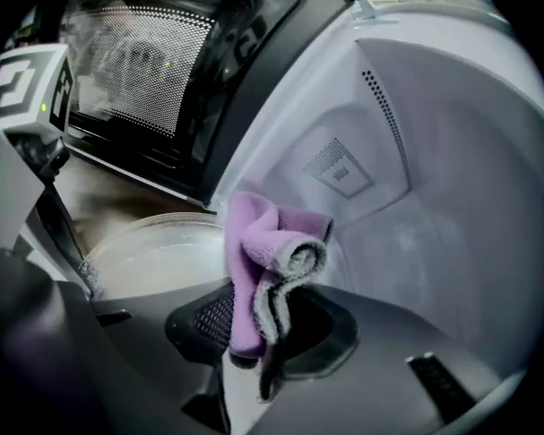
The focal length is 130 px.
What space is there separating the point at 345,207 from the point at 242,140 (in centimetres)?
21.8

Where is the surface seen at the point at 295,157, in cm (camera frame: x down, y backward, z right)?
(-6.6, -14.0, 2.6)

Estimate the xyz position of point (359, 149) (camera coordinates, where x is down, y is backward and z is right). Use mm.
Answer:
(-78, -133, 103)

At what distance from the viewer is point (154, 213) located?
0.448ft

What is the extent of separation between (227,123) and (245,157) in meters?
0.033

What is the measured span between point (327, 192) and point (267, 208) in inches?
5.09

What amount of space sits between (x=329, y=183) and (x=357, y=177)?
45 millimetres

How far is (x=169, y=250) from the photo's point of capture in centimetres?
9.8

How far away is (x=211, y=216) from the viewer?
12.9 centimetres

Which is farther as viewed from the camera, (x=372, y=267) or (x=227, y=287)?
(x=372, y=267)

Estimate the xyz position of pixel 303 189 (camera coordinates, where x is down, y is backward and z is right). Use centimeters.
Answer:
(-4.0, -18.6, 4.4)

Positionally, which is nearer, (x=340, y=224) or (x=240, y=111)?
(x=240, y=111)

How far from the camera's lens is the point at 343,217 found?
0.834 ft

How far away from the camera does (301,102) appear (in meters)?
0.070

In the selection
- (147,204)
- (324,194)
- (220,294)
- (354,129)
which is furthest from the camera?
(324,194)

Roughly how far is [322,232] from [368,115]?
0.103 metres

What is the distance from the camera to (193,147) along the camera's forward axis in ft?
0.344

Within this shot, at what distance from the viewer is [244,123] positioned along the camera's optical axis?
0.089 metres

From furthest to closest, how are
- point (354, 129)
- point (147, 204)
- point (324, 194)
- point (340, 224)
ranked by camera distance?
point (340, 224) > point (324, 194) > point (147, 204) > point (354, 129)

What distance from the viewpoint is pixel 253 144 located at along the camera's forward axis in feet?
0.329

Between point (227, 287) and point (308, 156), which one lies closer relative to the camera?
point (227, 287)

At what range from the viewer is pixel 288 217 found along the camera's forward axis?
113 mm

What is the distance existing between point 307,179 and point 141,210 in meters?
0.217
